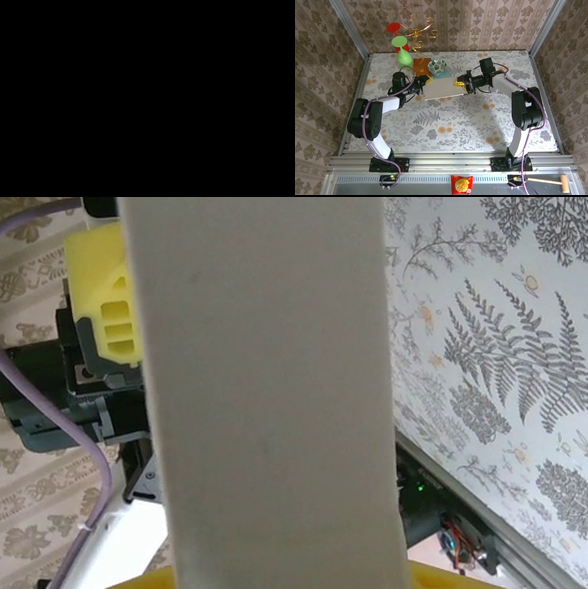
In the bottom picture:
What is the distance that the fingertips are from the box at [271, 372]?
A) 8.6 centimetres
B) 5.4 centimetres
B
